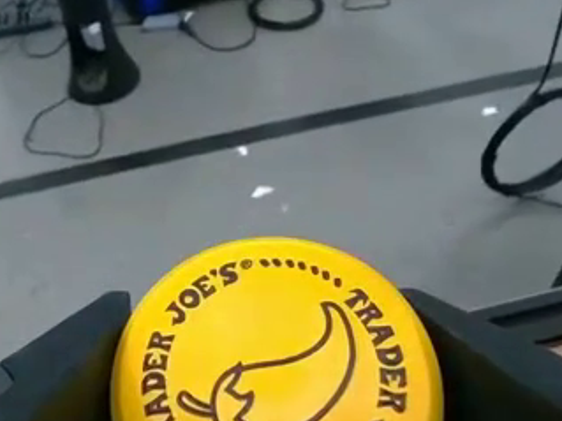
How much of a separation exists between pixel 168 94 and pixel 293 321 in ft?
6.14

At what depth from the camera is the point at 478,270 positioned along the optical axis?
1.38m

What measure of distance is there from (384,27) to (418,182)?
31.67 inches

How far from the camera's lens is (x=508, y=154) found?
64.44 inches

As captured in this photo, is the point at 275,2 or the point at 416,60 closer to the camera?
the point at 416,60

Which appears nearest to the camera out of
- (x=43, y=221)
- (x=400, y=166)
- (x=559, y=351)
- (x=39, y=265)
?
(x=559, y=351)

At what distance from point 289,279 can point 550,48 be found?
220.2 cm

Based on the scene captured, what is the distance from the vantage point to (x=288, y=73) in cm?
194.3

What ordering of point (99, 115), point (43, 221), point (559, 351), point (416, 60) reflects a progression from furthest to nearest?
point (416, 60) > point (99, 115) > point (43, 221) > point (559, 351)

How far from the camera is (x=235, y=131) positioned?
5.701 ft

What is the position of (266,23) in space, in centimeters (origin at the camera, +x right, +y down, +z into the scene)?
(-5.9, -69.7, 215.9)

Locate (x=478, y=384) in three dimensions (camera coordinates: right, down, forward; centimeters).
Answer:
(2.6, 2.3, 7.9)

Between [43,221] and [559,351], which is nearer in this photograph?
[559,351]

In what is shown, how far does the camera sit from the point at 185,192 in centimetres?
155.1

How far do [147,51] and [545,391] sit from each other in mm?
2134

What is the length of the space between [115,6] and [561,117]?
1.54 m

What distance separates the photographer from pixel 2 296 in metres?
1.30

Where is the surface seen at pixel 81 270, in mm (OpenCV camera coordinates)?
(-492, 148, 1358)

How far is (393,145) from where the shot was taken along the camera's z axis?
66.53 inches

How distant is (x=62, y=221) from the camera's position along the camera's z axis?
57.90 inches

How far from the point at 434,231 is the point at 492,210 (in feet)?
0.55

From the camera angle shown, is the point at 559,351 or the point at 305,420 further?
the point at 559,351

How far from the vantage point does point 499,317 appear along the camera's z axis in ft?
0.96
